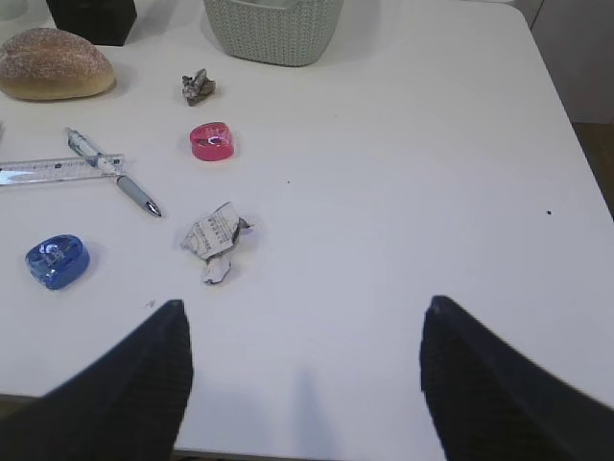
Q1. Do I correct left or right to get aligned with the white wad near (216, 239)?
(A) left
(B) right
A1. (A)

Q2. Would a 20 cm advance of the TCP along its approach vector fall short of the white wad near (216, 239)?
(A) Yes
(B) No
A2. (A)

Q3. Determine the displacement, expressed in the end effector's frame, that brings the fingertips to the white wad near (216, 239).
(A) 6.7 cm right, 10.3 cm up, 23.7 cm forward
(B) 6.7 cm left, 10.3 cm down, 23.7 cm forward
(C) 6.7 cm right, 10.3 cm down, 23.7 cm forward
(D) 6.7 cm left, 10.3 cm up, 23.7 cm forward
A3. (B)

